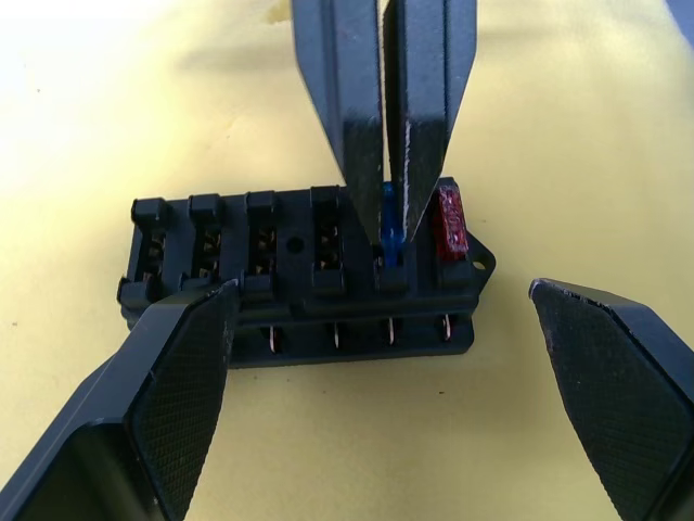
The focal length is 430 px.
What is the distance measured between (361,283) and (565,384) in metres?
0.050

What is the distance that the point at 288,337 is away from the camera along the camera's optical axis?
0.120 metres

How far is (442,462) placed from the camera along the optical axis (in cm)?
11.0

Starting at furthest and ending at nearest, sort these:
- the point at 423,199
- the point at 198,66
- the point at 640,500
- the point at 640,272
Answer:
the point at 198,66
the point at 640,272
the point at 423,199
the point at 640,500

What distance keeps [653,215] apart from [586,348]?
0.086 meters

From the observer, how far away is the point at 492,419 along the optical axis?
0.370ft

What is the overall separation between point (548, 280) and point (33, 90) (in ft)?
0.716

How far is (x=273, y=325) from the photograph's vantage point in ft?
0.366

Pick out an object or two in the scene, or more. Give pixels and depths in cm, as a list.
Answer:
- blue fuse [389,207]: 9.6 cm
- black fuse box [259,266]: 11.6 cm
- red fuse [450,223]: 10.4 cm

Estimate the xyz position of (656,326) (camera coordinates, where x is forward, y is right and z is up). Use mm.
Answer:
(70, 51, -10)

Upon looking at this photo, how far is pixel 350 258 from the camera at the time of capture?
0.110m

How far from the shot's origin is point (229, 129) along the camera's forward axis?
0.539 ft

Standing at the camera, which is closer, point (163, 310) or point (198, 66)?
point (163, 310)

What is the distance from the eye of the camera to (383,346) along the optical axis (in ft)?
0.386

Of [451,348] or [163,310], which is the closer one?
[163,310]

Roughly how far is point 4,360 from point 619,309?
164 mm

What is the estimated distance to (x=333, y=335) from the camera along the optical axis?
11.8 cm

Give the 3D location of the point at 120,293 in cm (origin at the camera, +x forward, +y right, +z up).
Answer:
(10.5, -5.6, -0.8)
